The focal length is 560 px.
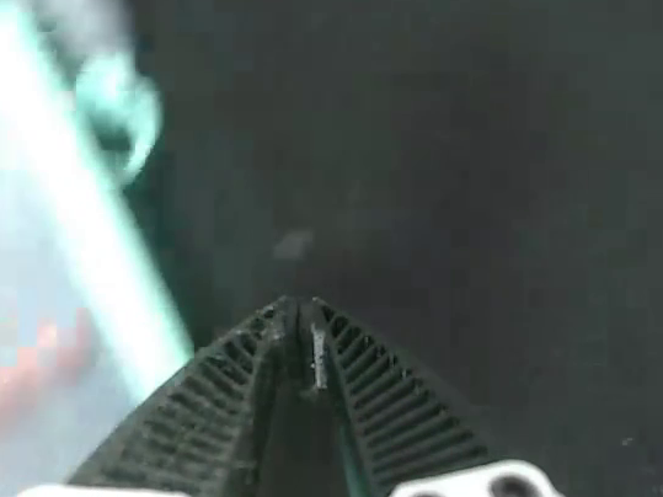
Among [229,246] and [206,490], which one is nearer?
[206,490]

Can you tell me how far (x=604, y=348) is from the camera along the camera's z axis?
170 mm

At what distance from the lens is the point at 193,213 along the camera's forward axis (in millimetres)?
139

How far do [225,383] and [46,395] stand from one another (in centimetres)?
5.0

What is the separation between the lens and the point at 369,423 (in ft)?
0.31

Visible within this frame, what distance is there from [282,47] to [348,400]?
3.75 inches

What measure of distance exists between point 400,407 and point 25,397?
84mm

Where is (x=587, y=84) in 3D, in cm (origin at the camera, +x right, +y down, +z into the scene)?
(8.1, -5.2, 17.5)

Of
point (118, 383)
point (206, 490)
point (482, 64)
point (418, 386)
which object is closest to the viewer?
point (206, 490)

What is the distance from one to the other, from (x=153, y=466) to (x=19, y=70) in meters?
0.10

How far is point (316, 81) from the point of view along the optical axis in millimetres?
150

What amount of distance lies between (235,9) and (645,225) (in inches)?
5.53

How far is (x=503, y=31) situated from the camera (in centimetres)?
16.7

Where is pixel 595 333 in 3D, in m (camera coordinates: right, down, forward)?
(0.081, 0.026, 0.170)

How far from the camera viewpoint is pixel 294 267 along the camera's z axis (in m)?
0.14

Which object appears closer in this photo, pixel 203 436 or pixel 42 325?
pixel 203 436

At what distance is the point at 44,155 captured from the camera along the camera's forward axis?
0.420 feet

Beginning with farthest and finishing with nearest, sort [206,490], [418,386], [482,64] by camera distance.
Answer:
[482,64], [418,386], [206,490]

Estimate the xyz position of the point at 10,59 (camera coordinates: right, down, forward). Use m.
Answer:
(-0.072, -0.043, 0.128)

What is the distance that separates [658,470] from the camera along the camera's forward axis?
173mm

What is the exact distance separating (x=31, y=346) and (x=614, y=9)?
0.640 ft

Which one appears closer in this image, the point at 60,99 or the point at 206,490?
the point at 206,490

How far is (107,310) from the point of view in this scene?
13.0 cm
